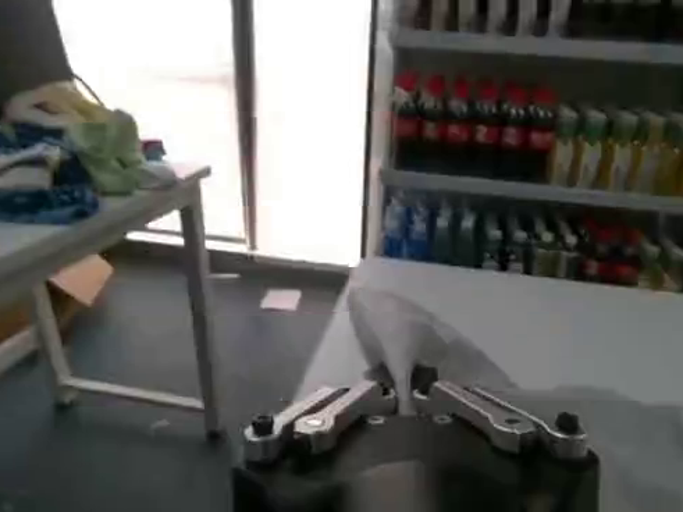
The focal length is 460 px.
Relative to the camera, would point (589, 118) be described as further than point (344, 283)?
No

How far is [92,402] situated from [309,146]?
1.222 metres

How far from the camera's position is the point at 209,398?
124.4 cm

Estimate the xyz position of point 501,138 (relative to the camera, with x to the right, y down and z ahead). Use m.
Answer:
(0.425, -0.311, 1.191)

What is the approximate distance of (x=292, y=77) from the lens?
186.8cm

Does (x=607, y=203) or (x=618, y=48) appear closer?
(x=618, y=48)

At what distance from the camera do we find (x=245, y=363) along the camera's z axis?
1619mm

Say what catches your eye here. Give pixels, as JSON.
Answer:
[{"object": "grey shirt", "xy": [441, 341]}]

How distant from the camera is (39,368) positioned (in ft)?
4.987

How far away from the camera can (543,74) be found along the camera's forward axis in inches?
55.02

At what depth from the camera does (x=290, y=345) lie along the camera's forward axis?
1705 millimetres

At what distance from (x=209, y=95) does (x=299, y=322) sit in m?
1.044

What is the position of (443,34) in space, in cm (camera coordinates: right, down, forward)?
(25.4, -55.3, 112.6)

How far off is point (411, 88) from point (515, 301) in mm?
886

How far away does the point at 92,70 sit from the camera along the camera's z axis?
2.079 metres

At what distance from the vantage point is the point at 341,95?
184.3 centimetres

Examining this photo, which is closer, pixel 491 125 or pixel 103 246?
pixel 103 246

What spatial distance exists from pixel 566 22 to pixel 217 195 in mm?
1601
